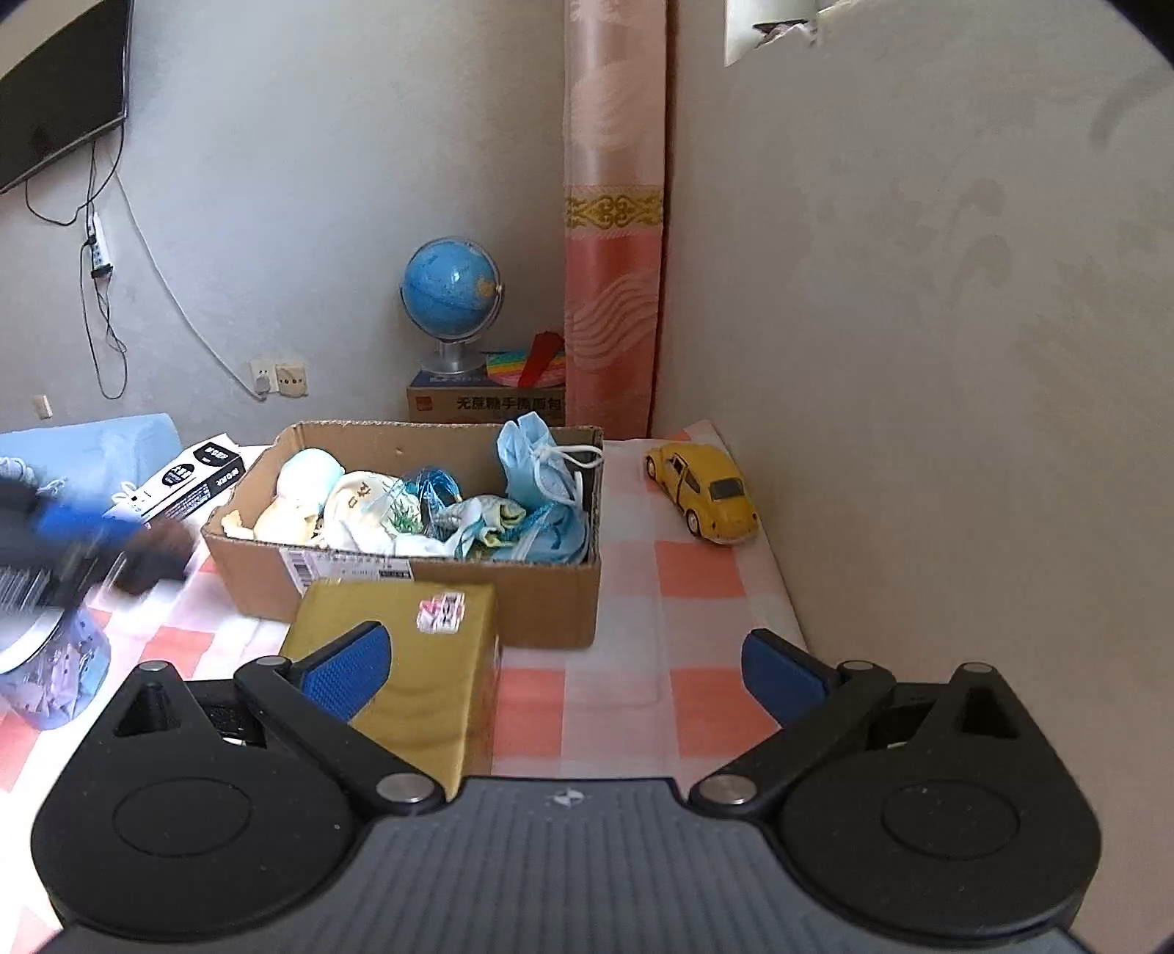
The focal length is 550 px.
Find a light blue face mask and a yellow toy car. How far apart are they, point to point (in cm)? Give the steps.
Light blue face mask: pixel (539, 459), depth ≈ 30.3 cm
Yellow toy car: pixel (704, 503), depth ≈ 36.7 cm
Offset across the image ≈ 11.1 cm
Depth offset = 36.7 - 30.3 = 6.4 cm
Total distance = sqrt(offset across the image^2 + depth offset^2) = sqrt(11.1^2 + 6.4^2) = 12.8 cm
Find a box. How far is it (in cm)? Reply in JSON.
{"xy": [436, 572], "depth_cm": 25.7}
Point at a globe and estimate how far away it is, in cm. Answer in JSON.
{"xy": [451, 293], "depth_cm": 98.5}
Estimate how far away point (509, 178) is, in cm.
103.3
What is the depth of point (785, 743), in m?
0.064
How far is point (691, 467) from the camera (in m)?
0.382
